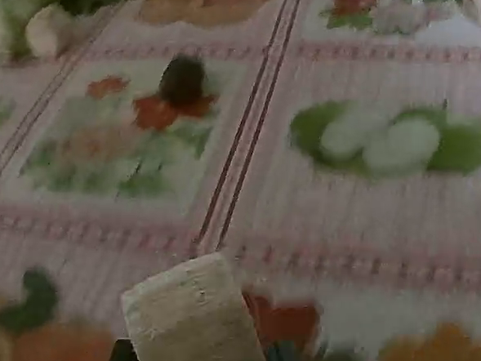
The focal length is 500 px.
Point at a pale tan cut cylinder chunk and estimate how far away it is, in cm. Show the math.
Pixel: (193, 347)
Edge pixels: (138, 358), (252, 311)
Size in the image = √((252 − 138)² + (358 − 311)²) = 123 px
True size ≈ 2.9 cm
Distance from the camera = focal length × true size / size in the image = 500 × 2.9 / 123 = 11.8 cm
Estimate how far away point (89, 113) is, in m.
0.24
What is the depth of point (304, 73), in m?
0.23
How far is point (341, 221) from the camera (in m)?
0.17
